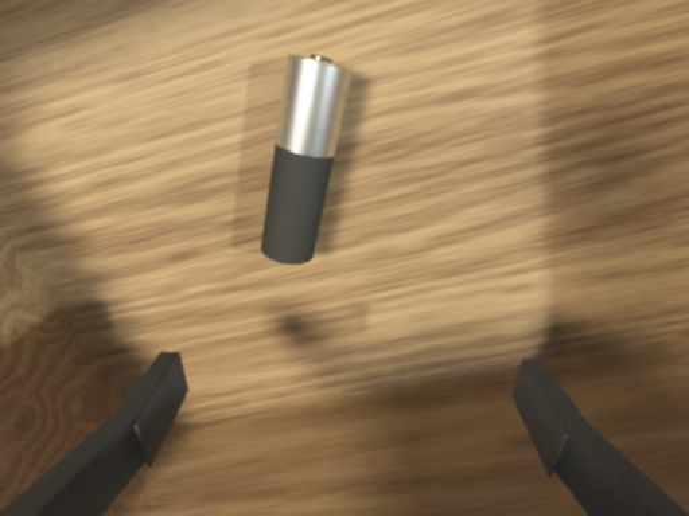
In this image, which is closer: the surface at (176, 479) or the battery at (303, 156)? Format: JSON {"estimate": "battery at (303, 156)"}
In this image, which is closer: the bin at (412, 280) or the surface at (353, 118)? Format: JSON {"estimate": "surface at (353, 118)"}
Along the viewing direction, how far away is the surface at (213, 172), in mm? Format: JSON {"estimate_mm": 154}
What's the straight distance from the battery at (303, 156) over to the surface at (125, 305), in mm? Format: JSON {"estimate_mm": 117}
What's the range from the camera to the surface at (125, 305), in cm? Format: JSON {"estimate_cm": 18.4}
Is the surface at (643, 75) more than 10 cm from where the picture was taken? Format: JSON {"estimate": true}
